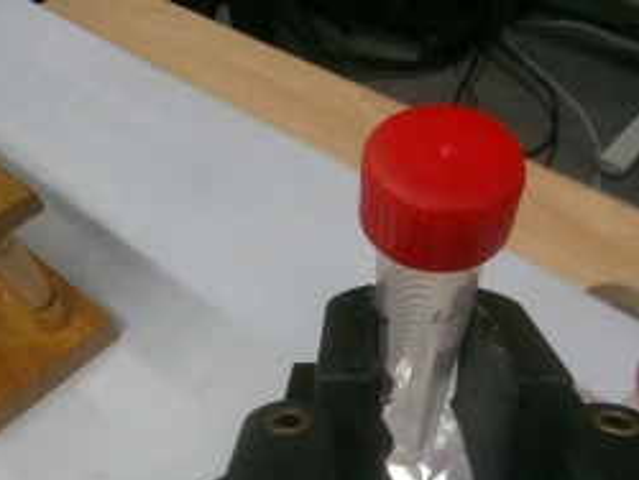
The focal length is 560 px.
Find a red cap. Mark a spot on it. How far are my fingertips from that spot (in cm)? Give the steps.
Where the fingertips would meet: pixel (408, 338), depth ≈ 11.2 cm
Red cap: pixel (443, 159), depth ≈ 5.6 cm
Forward = object depth - fingertip depth = 5.6 - 11.2 = -5.6 cm
Right of the fingertips ≈ -0.1 cm
Down from the fingertips ≈ -2.1 cm
Total distance = √(forward² + right² + down²) = √((-5.6)² + (-0.1)² + (-2.1)²) = 6.0 cm
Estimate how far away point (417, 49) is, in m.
1.562
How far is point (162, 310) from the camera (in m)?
0.263
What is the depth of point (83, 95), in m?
0.372
